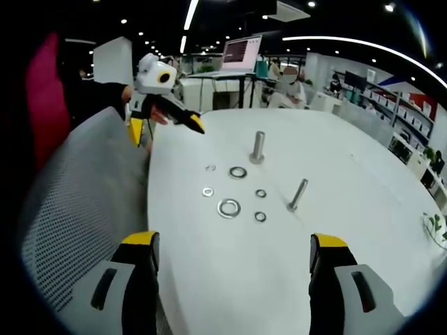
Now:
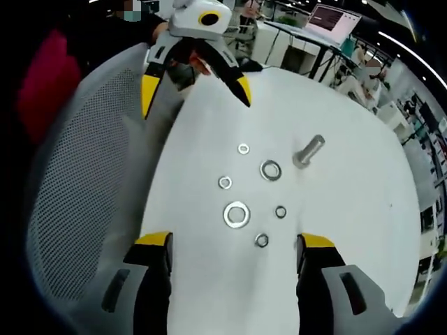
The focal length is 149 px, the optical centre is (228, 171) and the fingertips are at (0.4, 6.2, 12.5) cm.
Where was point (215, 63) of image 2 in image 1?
[171, 110]
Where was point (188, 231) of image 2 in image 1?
[195, 233]
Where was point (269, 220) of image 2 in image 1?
[256, 201]
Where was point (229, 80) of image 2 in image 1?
[185, 119]
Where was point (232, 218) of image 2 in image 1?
[226, 211]
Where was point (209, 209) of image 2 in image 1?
[204, 213]
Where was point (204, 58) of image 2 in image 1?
[162, 111]
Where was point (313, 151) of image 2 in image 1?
[260, 144]
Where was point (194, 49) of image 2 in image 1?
[154, 104]
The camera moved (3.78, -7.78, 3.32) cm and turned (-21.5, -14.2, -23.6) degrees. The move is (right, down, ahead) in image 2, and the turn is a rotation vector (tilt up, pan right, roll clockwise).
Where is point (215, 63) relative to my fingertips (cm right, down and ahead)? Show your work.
In image 1: (171, 110)
Lens distortion: too large to triangulate
Depth by eye ≈ 17.6 cm
Right of the camera ≈ -2.0 cm
Down from the camera ≈ -15.9 cm
Offset = (right, down, depth) - fingertips = (-2.0, -15.9, 17.6) - (0.4, 6.2, 12.5) = (-2.4, -22.1, 5.1) cm
Is that point where the fingertips would close? no
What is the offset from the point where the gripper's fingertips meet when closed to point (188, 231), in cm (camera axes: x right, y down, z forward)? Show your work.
In image 1: (195, 233)
Lens distortion: small
With the camera's turn undone = (195, 233) rotated by (21.5, 14.2, 23.6) degrees = (224, 165)
Disparity in y = 165 - 231 = -66 px
Pixels from centre = 165 - 171 = -6 px
Depth = (focal length · move down - pixels from centre · move ahead) / disparity = (149 · (-7.78) - (-6) · 3.32) / (-66) = (-1159.22 - (-19.92)) / (-66) = -1139.3 / (-66) = 17.3 cm
Right of the camera ≈ -5.2 cm
Down from the camera ≈ 7.7 cm
Offset = (right, down, depth) - fingertips = (-5.2, 7.7, 17.3) - (0.4, 6.2, 12.5) = (-5.6, 1.5, 4.8) cm
Is that point where the fingertips would close? no
